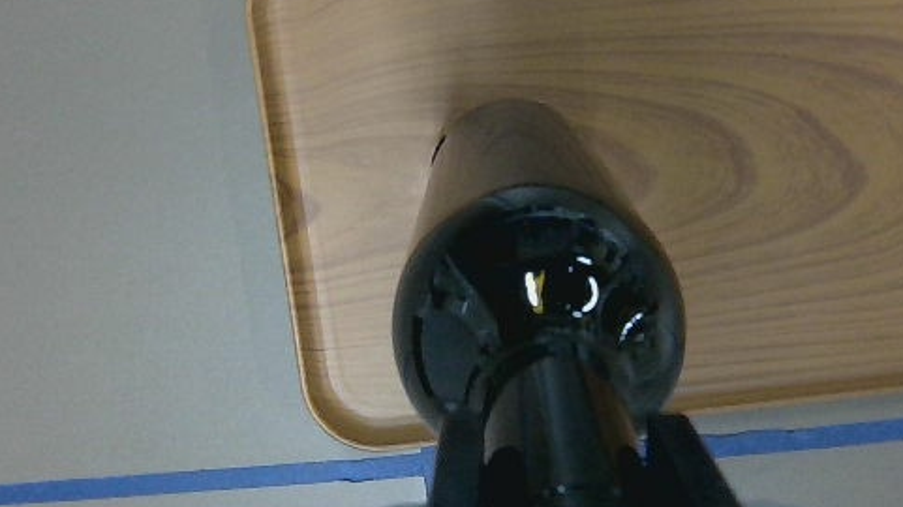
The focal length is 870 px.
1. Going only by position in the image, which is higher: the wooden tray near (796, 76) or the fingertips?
the wooden tray near (796, 76)
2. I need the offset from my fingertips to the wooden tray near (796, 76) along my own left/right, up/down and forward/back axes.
113 millimeters to the right, 69 millimeters up and 214 millimeters forward
